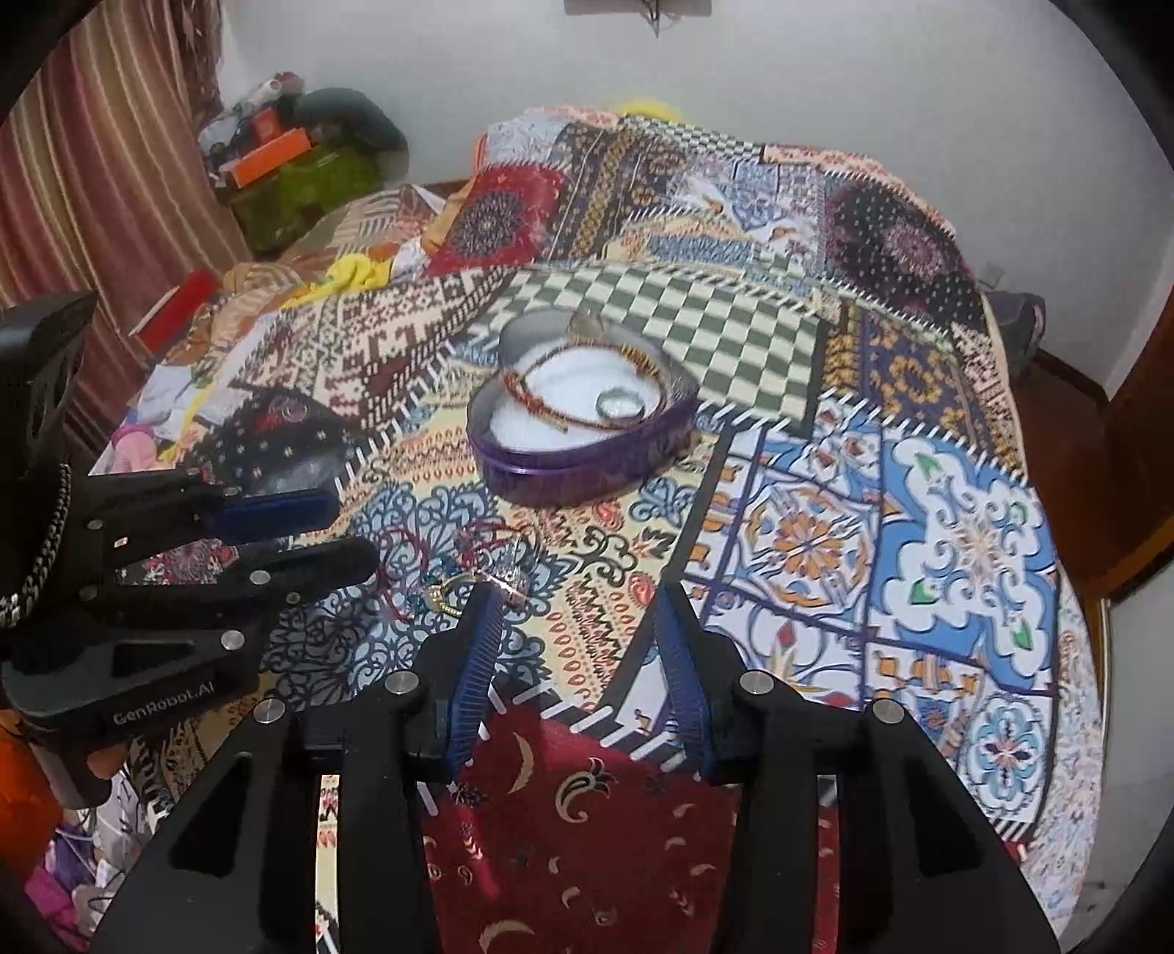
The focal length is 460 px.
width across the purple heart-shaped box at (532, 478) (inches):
3.4
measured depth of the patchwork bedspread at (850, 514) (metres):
0.178
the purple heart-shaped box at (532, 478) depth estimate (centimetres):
17.7
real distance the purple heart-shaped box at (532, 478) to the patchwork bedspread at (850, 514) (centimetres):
14.2
